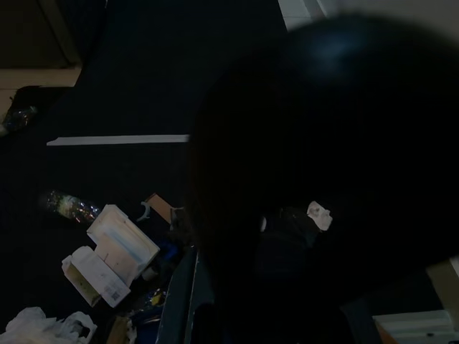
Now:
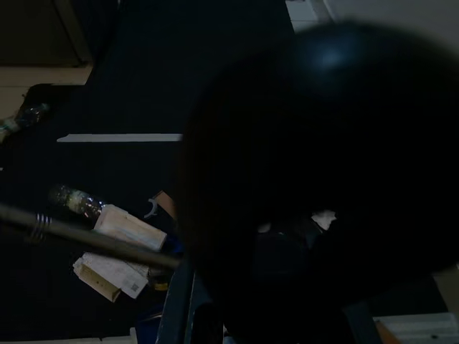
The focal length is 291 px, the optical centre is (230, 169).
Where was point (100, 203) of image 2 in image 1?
[92, 207]
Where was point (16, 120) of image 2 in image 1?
[4, 124]
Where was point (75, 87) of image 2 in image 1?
[64, 89]
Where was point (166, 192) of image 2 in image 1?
[158, 194]
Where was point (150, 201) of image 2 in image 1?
[142, 203]
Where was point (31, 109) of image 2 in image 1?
[19, 112]
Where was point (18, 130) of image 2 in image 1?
[6, 134]
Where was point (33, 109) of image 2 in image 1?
[21, 112]
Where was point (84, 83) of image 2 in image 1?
[73, 85]
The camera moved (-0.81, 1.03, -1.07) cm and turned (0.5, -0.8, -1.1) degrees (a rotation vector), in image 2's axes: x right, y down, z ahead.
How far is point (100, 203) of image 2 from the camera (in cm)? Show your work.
Match in image 1: (92, 207)
Lens distortion: small
With the camera's turn undone = (92, 207) rotated by (-0.5, 0.8, 1.1) degrees = (96, 207)
Disparity in x = 96 − 100 = -4 px, too small to triangulate
Depth ≈ 78.6 cm
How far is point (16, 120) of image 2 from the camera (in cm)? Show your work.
Match in image 1: (4, 124)
Lens distortion: small
With the camera's turn undone = (4, 124) rotated by (-0.5, 0.8, 1.1) degrees = (12, 123)
Disparity in x = 12 − 16 = -4 px, too small to triangulate
Depth ≈ 93.9 cm
